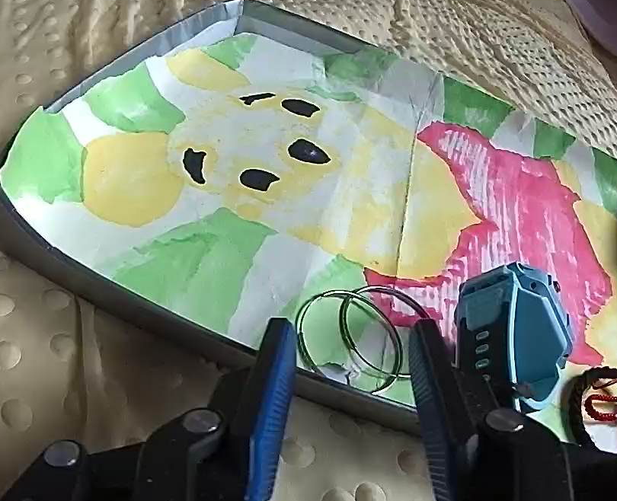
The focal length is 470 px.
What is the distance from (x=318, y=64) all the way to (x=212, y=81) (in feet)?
0.28

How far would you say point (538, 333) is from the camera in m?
0.16

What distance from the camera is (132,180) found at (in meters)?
0.20

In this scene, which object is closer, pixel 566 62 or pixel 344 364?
pixel 344 364

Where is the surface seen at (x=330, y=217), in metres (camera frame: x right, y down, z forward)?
(0.010, -0.016, 0.223)

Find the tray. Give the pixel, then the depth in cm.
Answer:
(147, 309), 13.5 cm

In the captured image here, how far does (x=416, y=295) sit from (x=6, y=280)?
0.563 ft

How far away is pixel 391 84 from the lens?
0.31m

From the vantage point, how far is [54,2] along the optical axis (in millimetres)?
273

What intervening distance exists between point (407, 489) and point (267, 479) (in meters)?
0.09

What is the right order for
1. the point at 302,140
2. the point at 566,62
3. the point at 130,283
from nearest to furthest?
the point at 130,283 → the point at 302,140 → the point at 566,62

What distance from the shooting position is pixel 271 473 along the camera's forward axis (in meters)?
0.08

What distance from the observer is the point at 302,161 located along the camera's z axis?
247 mm

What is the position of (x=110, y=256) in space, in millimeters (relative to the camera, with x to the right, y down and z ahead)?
(-79, 4, 175)

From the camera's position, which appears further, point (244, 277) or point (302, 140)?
point (302, 140)

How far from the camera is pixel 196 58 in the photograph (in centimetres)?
27.4

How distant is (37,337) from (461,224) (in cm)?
21.7

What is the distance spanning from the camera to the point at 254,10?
30.9 cm
